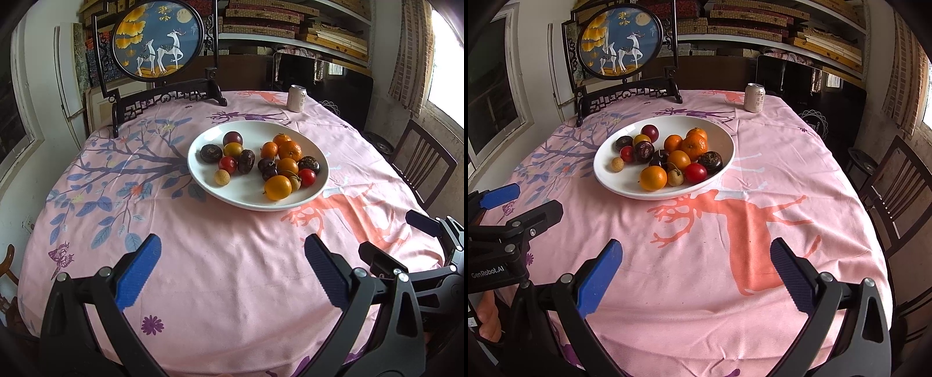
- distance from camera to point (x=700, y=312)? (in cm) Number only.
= 14.6
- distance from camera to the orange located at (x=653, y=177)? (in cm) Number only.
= 24.2
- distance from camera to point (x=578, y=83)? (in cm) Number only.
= 111.3
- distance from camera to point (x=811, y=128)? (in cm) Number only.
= 42.1
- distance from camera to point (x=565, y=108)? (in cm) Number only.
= 114.2
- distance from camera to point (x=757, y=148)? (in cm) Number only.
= 35.2
